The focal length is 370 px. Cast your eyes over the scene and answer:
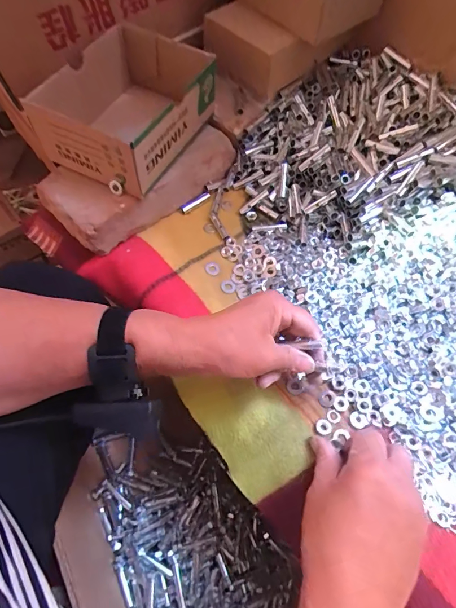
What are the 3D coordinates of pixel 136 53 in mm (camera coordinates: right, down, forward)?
(-112, -305, 450)

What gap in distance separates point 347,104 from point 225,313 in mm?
375

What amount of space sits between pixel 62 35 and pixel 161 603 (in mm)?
681

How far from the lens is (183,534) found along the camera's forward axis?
0.469 m

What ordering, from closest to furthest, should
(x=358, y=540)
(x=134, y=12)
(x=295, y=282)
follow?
(x=358, y=540) → (x=295, y=282) → (x=134, y=12)

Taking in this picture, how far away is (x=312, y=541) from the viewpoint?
246 mm

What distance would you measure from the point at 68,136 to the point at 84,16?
161 mm

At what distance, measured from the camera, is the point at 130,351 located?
0.287 m

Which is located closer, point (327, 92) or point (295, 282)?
point (295, 282)

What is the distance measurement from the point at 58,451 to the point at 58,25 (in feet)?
1.514

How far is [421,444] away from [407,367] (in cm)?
6.8

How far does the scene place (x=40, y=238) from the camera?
489mm

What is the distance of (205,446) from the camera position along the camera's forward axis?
0.552m

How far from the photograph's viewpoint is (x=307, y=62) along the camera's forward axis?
47.8 centimetres

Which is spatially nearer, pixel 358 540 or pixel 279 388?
pixel 358 540

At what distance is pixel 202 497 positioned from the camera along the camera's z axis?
507mm

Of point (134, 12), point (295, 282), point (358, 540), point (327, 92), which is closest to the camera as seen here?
point (358, 540)

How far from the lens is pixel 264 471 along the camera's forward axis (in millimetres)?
332

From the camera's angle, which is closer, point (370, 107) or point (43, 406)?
point (43, 406)

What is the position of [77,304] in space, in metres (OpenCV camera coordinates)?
(-0.126, 0.000, 0.309)

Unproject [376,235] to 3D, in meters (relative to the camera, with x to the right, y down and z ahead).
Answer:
(0.162, -0.075, 0.402)

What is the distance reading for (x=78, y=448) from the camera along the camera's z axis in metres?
0.376
